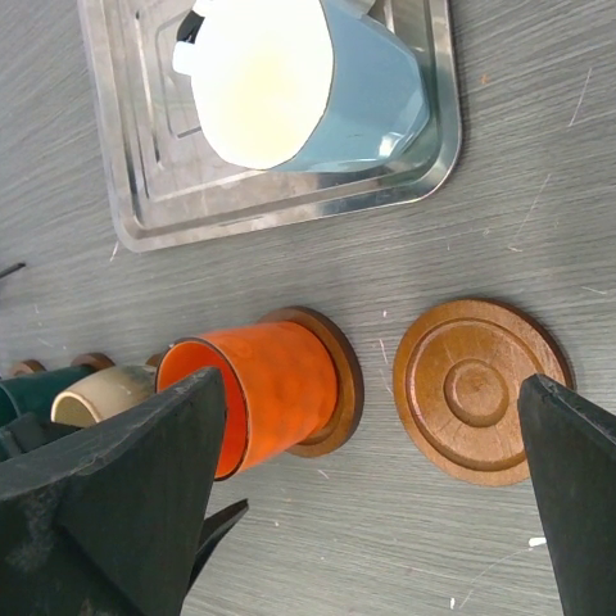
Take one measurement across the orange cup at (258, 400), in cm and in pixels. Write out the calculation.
Physical size ≈ 8.1 cm
Edges: (223, 330), (283, 450)
Apparent size = √((283 - 223)² + (450 - 330)²) = 134 px
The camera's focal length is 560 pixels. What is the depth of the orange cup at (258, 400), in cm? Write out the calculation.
Depth = focal length × physical size / apparent size = 560 × 8.1 / 134 = 33.9 cm
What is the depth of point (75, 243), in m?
0.561
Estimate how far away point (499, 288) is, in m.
0.310
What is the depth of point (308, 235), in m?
0.384
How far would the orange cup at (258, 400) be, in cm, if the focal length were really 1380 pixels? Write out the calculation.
Depth = focal length × physical size / apparent size = 1380 × 8.1 / 134 = 83.4 cm
